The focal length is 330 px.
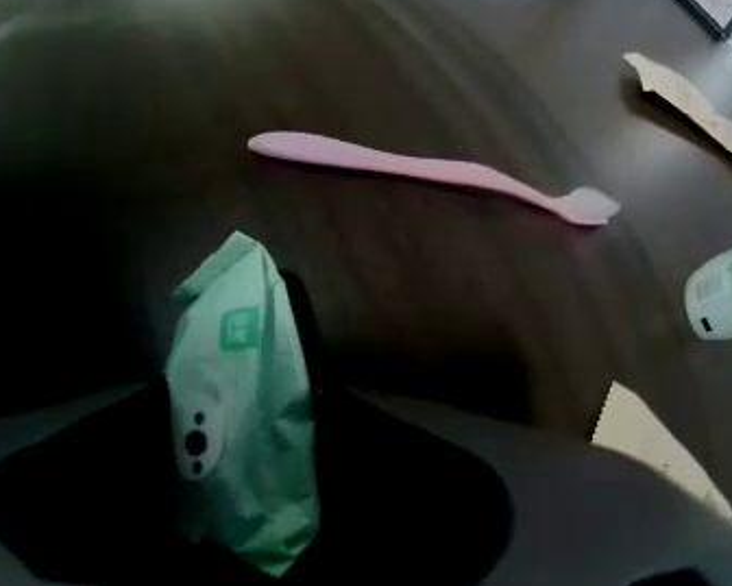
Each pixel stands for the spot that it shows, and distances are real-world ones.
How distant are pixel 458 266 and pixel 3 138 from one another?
30.7 centimetres

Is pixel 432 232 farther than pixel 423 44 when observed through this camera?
No

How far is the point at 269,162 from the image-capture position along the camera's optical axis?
0.15 meters

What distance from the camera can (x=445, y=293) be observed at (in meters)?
0.15

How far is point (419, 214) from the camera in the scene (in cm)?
16.3

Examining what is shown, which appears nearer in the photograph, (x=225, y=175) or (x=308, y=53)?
(x=225, y=175)

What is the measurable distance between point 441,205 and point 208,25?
0.739ft

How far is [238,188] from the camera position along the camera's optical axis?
148 mm

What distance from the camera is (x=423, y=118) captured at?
18.4cm

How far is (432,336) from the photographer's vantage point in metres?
0.15

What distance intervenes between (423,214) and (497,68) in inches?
5.83

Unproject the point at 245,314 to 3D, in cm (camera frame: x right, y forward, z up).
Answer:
(-3.6, 9.7, -0.8)

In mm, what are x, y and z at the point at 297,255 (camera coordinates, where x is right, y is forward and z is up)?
(-30, 145, 16)

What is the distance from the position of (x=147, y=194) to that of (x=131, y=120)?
0.07 m

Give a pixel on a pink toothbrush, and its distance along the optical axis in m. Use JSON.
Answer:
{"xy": [432, 166], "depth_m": 0.169}

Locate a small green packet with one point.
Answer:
(240,408)

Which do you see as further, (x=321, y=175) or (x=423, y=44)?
(x=423, y=44)

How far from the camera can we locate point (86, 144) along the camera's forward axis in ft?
0.45

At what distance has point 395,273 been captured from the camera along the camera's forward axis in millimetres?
152
